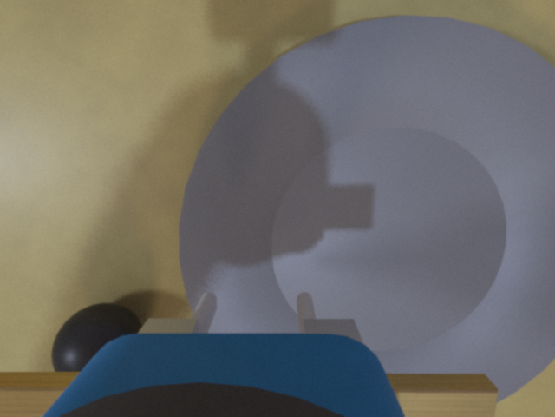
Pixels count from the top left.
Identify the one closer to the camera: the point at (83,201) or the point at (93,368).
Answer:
the point at (93,368)
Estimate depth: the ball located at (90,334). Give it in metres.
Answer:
about 0.155 m
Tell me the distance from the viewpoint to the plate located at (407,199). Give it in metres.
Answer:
about 0.173 m
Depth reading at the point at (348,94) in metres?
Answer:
about 0.155 m
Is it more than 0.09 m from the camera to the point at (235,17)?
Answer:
yes
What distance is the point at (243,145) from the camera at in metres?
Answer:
about 0.159 m
